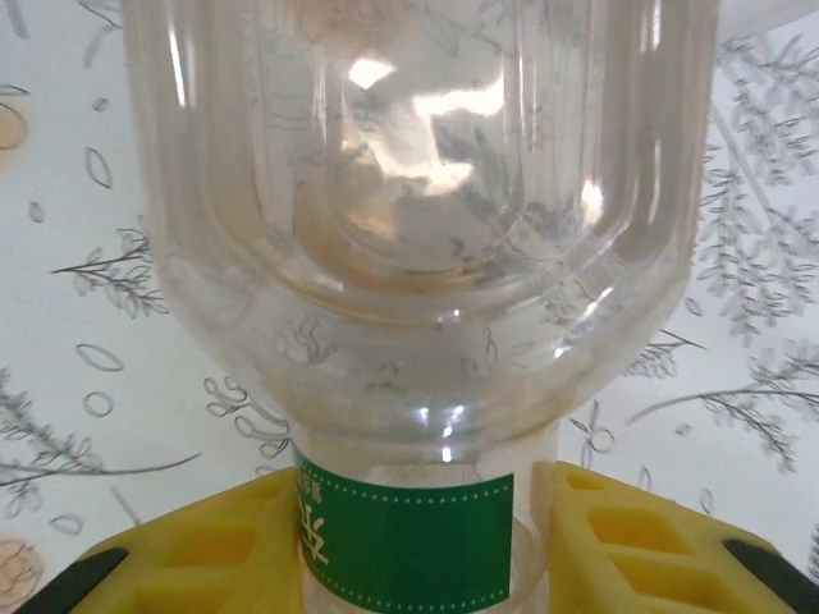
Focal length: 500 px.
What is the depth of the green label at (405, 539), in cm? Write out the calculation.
Real span ≈ 3.1 cm
Opposite edges: (302, 527), (509, 552)
Span in the image = √((509 − 302)² + (552 − 527)²) = 209 px
Distance = focal length × real span ÷ span in the image = 500 × 3.1 ÷ 209 = 7.4 cm
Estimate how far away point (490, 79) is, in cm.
12.7
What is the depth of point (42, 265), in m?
0.117
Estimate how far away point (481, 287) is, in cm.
12.7
